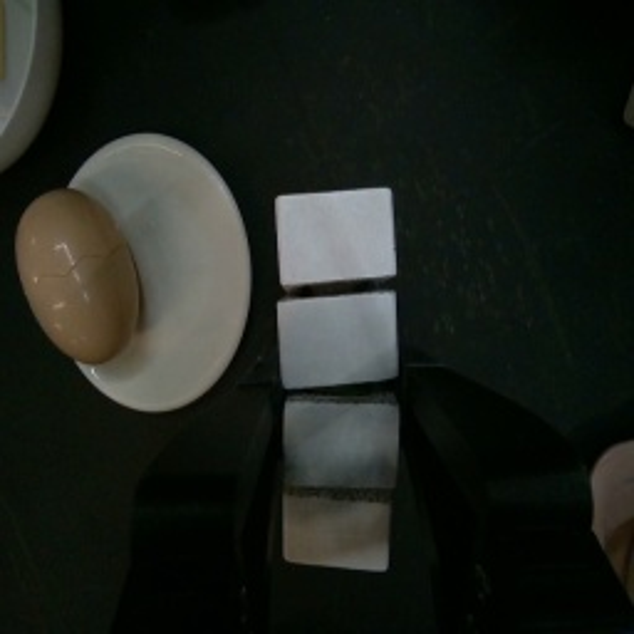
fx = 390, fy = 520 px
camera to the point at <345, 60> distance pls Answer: 20.9 cm.
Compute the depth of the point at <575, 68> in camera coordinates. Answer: 20.2 cm.
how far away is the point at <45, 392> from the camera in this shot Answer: 21.9 cm.
